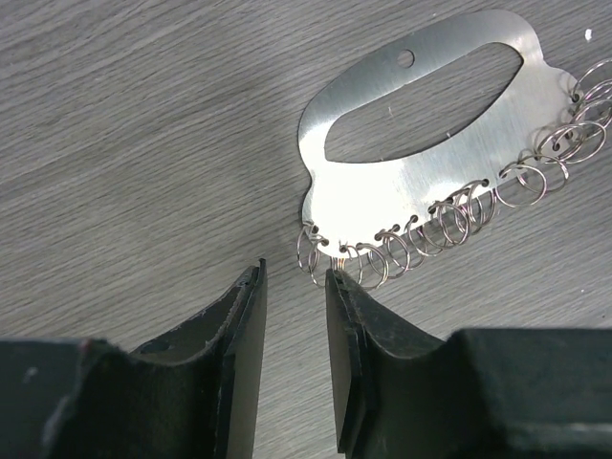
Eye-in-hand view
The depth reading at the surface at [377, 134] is 18 cm.
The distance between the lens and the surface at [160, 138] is 16 cm.
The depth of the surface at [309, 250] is 19 cm.
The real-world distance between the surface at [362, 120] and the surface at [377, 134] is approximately 1 cm.
